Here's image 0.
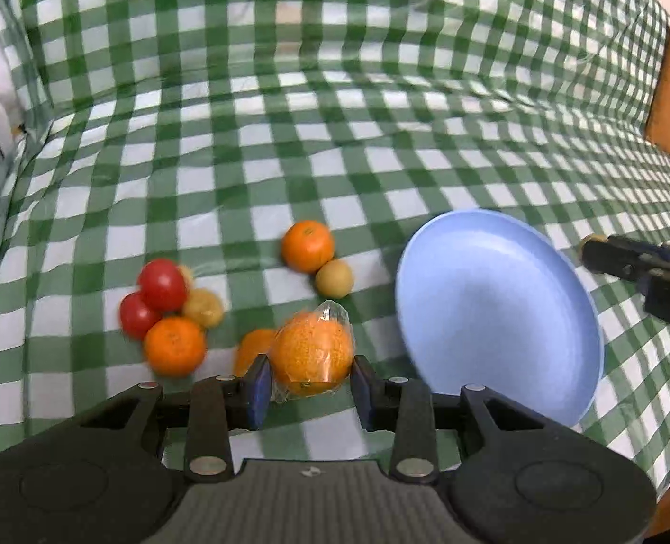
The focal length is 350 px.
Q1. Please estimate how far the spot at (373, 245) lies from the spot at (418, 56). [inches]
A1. They're about 14.5 in apart.

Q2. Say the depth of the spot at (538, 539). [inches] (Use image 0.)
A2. About 1.4 in.

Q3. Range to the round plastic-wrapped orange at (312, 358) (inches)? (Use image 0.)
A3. Approximately 5.4 in.

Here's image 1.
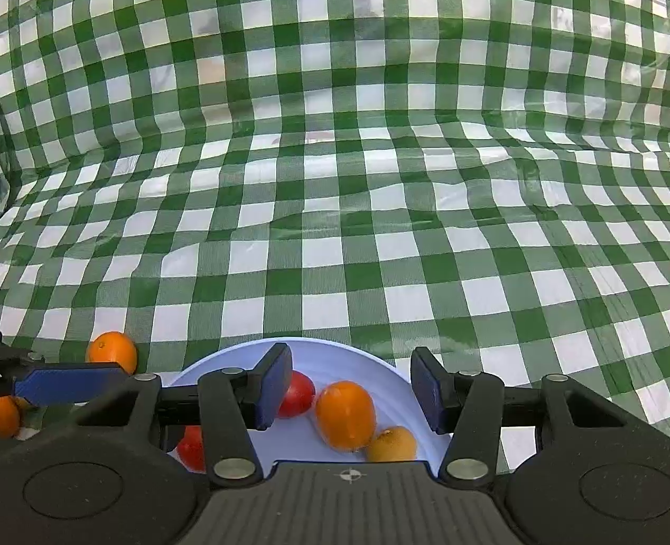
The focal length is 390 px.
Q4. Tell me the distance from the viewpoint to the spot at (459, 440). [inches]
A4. The depth is 2.6 in.

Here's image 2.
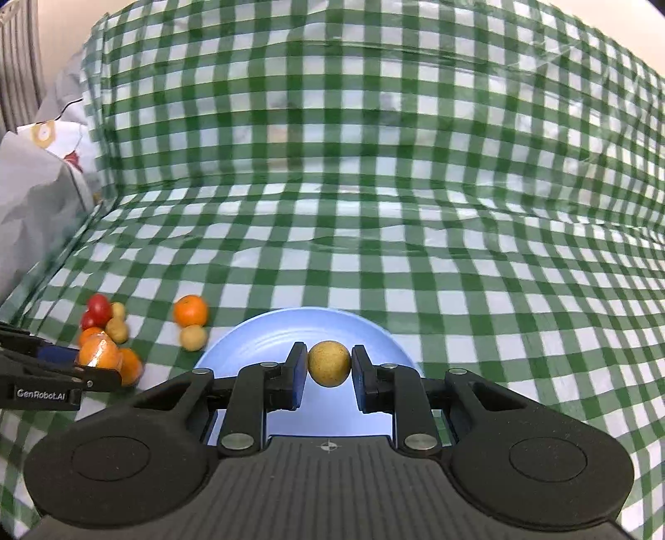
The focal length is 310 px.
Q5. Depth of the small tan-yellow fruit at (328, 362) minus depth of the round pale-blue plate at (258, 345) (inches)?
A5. Something like -6.1 in.

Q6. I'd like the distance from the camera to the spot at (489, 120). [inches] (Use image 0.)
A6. Approximately 17.1 in.

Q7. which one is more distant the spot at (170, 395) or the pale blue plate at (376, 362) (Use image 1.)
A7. I think the pale blue plate at (376, 362).

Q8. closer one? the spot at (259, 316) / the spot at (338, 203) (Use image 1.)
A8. Going with the spot at (259, 316).

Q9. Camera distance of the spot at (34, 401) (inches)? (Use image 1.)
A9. About 4.8 in.

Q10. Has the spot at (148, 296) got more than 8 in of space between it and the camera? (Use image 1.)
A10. yes

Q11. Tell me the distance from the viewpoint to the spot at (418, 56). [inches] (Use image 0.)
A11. It's about 18.2 in away.

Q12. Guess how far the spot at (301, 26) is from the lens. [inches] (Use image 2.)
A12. Looks like 14.6 in.

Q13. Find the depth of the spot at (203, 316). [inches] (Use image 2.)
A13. About 12.2 in.

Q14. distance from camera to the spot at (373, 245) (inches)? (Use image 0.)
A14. It's 11.5 in away.

